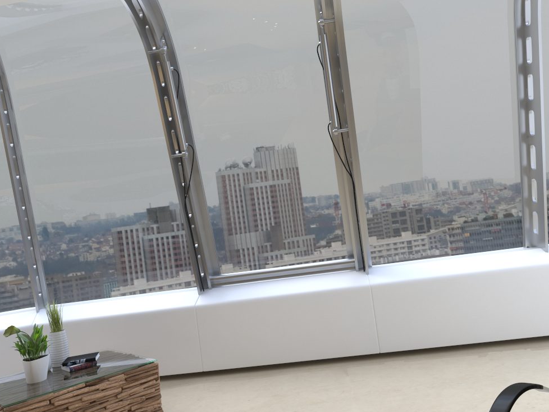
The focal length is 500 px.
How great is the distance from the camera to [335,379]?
3817mm

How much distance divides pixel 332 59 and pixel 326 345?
8.03 ft

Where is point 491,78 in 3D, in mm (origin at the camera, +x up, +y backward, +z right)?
(1082, -4230, 1851)

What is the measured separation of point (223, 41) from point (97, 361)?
276 cm

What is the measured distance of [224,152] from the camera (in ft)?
15.0

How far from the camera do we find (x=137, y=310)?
4487 millimetres

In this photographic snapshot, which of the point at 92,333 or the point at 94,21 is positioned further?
the point at 92,333

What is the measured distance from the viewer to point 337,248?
4.72m

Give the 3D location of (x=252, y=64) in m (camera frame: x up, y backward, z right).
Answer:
(1.24, -4.35, -0.19)

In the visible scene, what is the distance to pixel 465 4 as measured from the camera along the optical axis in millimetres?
4078

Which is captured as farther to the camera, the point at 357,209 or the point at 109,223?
the point at 109,223

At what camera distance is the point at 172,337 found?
173 inches

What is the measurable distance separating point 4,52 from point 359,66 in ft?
10.1

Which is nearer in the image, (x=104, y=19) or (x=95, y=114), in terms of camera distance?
(x=104, y=19)

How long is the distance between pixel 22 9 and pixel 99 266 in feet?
7.82

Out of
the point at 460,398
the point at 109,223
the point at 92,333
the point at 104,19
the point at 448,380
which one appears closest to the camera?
the point at 460,398

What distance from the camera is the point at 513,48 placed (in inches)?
164

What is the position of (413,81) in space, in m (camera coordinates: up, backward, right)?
(1.07, -4.29, 1.20)

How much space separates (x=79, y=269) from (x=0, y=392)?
1944 mm

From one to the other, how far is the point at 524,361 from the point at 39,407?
330 centimetres

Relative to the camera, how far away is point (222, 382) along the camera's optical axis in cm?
415

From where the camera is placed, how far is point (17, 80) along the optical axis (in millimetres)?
4523

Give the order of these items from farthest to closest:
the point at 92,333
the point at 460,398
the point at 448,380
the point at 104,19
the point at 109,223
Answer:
the point at 109,223 > the point at 92,333 > the point at 104,19 > the point at 448,380 > the point at 460,398
